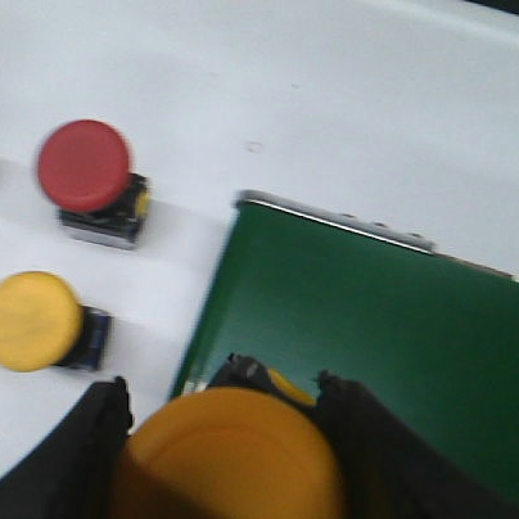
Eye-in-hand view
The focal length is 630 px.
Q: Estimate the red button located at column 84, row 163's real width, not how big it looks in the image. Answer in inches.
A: Approximately 1.4 in
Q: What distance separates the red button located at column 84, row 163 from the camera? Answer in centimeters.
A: Approximately 24.9 cm
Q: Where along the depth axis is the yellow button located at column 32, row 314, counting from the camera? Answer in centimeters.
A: Approximately 23.6 cm
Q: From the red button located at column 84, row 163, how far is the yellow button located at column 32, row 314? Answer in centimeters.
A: Approximately 6.2 cm
